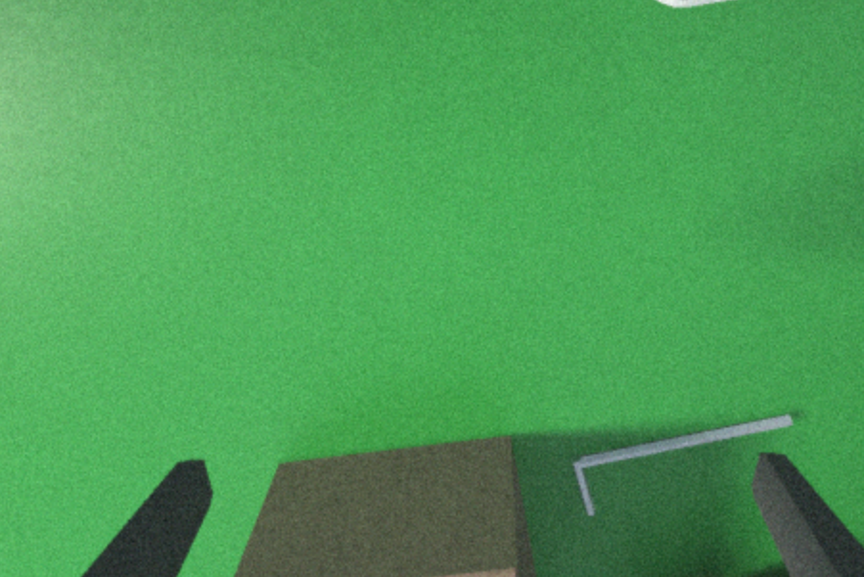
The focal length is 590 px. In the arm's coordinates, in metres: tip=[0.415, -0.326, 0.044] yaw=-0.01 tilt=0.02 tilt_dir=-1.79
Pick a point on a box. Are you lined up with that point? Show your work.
Box: at (395, 572)
Going straight down, the gripper lands at: (486, 263)
Gap right in the image ≈ -0.025 m
Gap up in the image ≈ -0.073 m
Image right, in the arm's axes = (cos(yaw), sin(yaw)) = (cos(-0.01), sin(-0.01)) = (1.000, -0.010)
Image up, in the arm's axes = (-sin(yaw), cos(yaw)) = (0.010, 1.000)
Move = gap right × image right + gap up × image up = -0.025 × (1.000, -0.010) + (-0.073) × (0.010, 1.000) = (-0.026, -0.073) m
Goal = tip + move = (0.415, -0.326) + (-0.026, -0.073) = (0.389, -0.399) m
Length of the move = √((-0.026)² + (-0.073)²) = 0.077 m
Lined up (within 0.02 m)? 0.077 ≥ 0.02, so no
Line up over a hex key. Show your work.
Hex key: at (665, 445)
Going straight down, the gripper lands at: (486, 263)
Gap right in the image ≈ 0.062 m
Gap up in the image ≈ -0.070 m
Image right, in the arm's axes = (cos(yaw), sin(yaw)) = (cos(-0.01), sin(-0.01)) = (1.000, -0.010)
Image up, in the arm's axes = (-sin(yaw), cos(yaw)) = (0.010, 1.000)
Move = gap right × image right + gap up × image up = 0.062 × (1.000, -0.010) + (-0.070) × (0.010, 1.000) = (0.061, -0.071) m
Goal = tip + move = (0.415, -0.326) + (0.061, -0.071) = (0.476, -0.397) m
Length of the move = √(0.061² + (-0.071)²) = 0.094 m
Lined up before moving (within 0.02 m)? 0.094 ≥ 0.02, so no
